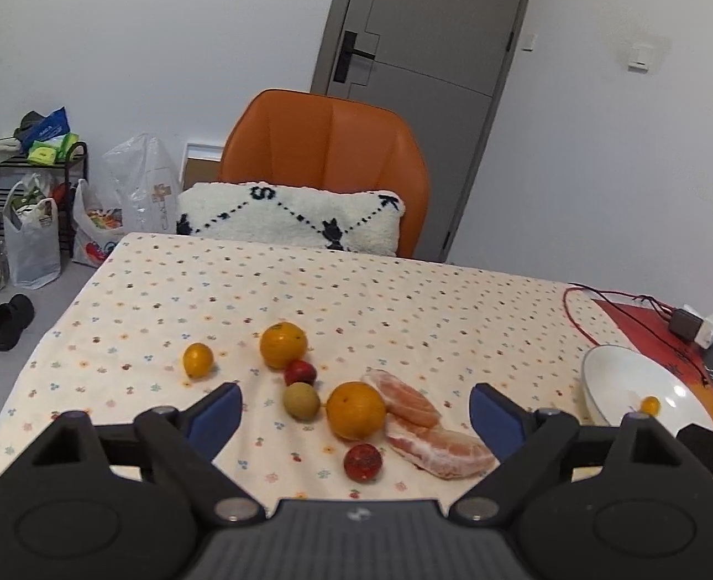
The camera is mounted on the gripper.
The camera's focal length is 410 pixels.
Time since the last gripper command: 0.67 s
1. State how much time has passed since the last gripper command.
0.67 s have passed since the last gripper command.
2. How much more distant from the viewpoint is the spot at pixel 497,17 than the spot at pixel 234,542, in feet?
Approx. 5.0 feet
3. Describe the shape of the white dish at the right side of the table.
round
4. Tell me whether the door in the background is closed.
Yes, the door is closed.
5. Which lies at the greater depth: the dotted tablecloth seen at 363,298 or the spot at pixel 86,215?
The spot at pixel 86,215
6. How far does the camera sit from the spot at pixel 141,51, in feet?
Approx. 4.5 feet
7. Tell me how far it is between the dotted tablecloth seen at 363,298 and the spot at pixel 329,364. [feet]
Approx. 0.4 feet
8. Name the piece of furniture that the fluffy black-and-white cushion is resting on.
the orange chair
